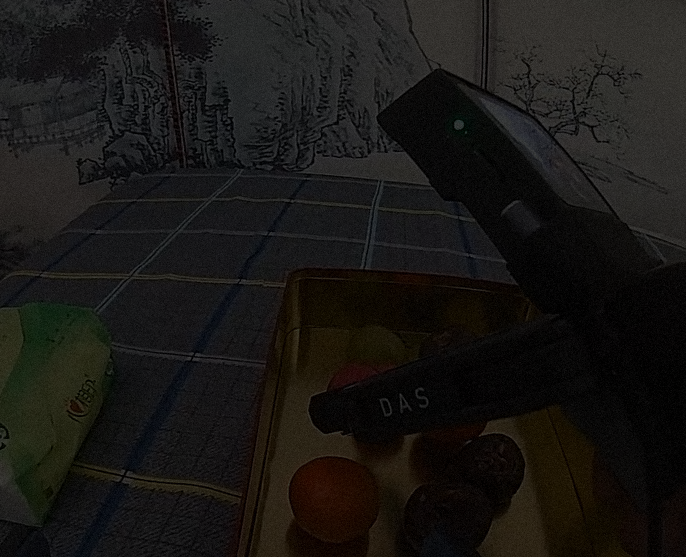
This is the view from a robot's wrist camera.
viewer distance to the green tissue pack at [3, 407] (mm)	198
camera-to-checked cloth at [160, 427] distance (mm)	263
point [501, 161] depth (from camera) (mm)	128
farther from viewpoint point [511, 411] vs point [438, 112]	point [438, 112]
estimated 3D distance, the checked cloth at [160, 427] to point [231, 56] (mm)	648
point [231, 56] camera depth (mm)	729
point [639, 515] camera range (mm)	124
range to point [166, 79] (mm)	737
